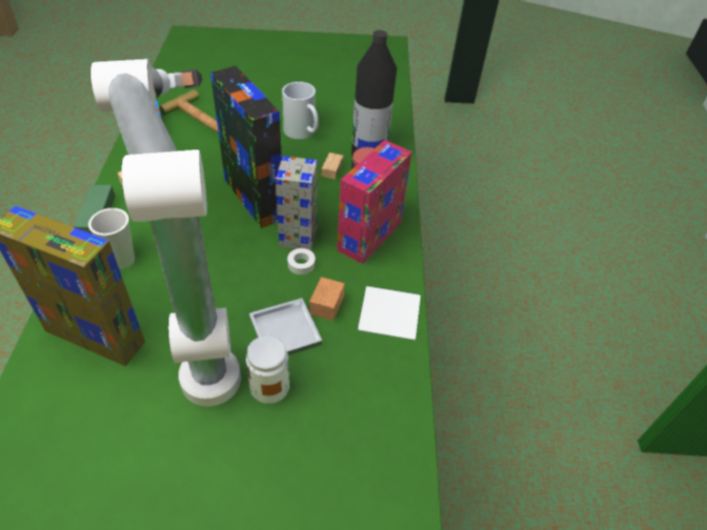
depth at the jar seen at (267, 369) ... 920 millimetres
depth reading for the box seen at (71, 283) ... 885 millimetres
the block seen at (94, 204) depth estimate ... 1250 millimetres
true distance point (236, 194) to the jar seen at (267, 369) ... 549 millimetres
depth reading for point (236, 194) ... 1341 millimetres
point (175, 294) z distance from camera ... 804 millimetres
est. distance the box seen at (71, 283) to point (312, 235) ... 503 millimetres
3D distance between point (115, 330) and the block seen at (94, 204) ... 411 millimetres
